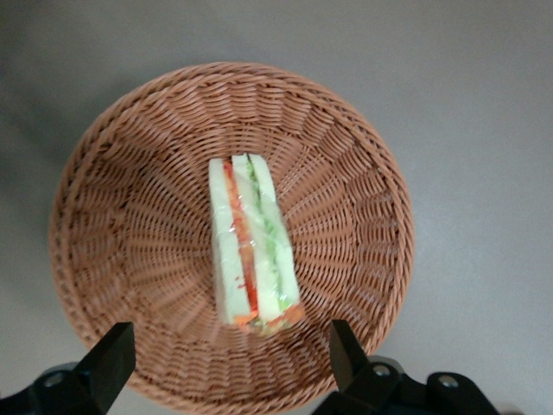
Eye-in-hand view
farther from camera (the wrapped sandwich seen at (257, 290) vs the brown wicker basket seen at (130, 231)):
the brown wicker basket
